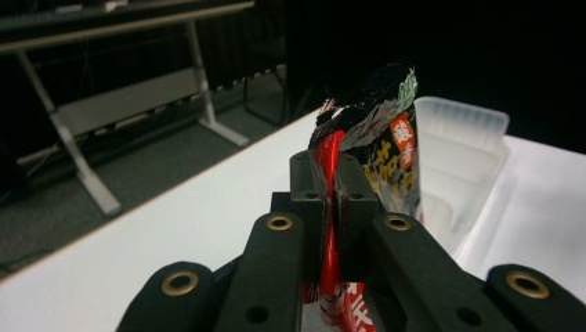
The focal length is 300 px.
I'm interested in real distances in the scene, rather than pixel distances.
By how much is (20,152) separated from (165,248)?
1.830 m

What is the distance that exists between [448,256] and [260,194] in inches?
15.19

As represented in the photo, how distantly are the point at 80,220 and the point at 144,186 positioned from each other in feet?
0.983

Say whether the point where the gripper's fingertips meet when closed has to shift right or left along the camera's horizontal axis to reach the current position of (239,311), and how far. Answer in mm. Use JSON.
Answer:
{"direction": "left", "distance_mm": 19}

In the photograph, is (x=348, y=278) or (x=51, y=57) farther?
(x=51, y=57)

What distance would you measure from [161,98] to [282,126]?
722 millimetres

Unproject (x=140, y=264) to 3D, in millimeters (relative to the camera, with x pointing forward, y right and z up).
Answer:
(344, -175, -115)

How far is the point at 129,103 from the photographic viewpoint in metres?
1.576

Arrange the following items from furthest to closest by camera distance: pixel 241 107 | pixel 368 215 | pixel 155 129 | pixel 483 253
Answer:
pixel 241 107 → pixel 155 129 → pixel 483 253 → pixel 368 215

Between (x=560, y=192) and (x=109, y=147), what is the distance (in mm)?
2039

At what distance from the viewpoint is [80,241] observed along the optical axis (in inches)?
14.81

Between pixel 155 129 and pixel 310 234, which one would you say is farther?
pixel 155 129

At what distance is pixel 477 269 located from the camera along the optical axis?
12.68 inches

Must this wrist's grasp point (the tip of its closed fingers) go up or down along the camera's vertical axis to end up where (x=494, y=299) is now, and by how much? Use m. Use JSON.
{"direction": "down", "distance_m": 0.017}

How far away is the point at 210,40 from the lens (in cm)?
224.3

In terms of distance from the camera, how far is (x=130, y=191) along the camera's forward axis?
1.459 metres

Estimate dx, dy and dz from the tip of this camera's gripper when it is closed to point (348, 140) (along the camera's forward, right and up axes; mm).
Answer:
(7, 12, 17)

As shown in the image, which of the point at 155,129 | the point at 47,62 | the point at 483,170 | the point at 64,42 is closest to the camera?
the point at 483,170

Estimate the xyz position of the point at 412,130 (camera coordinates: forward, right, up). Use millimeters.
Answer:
(166, 67, 19)

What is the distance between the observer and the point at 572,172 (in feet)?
1.470

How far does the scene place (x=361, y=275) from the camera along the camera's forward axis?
0.080 m

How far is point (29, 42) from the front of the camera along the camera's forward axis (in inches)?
30.54

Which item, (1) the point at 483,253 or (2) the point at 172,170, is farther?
(2) the point at 172,170

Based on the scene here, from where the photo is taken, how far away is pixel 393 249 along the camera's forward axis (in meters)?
0.062

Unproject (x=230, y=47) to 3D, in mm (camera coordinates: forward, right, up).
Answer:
(2381, -491, 940)

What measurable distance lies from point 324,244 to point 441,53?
1.171 m

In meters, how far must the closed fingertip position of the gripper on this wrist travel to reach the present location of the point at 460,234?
0.267
